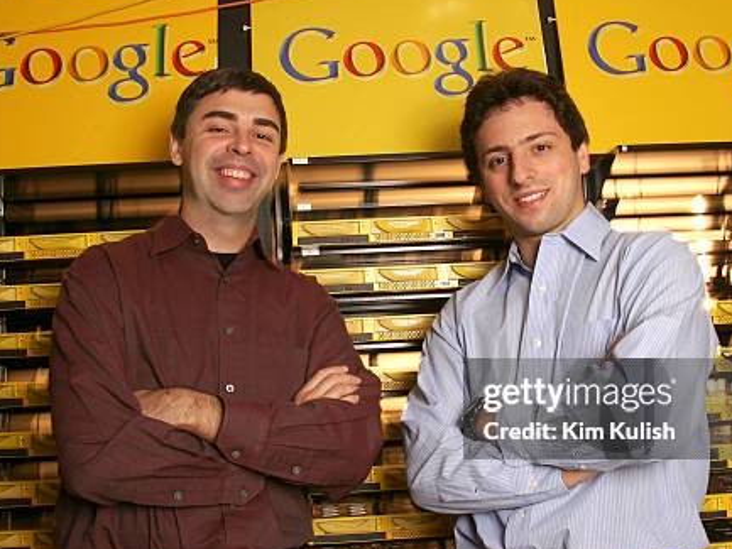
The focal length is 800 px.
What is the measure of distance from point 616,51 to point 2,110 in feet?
6.85

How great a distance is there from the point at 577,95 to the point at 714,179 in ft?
1.72

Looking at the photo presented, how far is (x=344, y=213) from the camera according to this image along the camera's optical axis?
8.59ft

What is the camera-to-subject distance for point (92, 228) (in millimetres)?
2609

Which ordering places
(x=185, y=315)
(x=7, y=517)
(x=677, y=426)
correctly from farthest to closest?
1. (x=7, y=517)
2. (x=185, y=315)
3. (x=677, y=426)

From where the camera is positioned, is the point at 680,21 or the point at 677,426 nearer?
the point at 677,426

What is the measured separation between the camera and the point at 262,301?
6.47 feet

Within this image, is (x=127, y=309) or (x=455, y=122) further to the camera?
(x=455, y=122)

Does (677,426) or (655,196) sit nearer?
(677,426)

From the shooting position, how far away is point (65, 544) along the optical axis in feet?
5.70

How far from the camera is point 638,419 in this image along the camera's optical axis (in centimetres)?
154

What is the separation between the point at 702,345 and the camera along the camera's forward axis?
164cm

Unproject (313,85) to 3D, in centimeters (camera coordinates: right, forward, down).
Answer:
(-18, 272, -64)

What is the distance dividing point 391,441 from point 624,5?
5.64 ft

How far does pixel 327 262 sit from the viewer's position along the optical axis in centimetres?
256

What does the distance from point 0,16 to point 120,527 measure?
196 centimetres

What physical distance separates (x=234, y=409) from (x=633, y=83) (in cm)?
185

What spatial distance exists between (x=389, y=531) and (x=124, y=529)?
2.97 ft

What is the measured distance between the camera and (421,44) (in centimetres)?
276

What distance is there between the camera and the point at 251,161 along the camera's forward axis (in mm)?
1983

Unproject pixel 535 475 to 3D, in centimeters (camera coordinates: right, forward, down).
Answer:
(35, 164, 41)

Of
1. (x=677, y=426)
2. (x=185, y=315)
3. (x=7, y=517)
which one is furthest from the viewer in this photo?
(x=7, y=517)

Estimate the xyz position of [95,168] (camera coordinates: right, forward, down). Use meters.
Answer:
(-0.84, 2.52, -0.33)
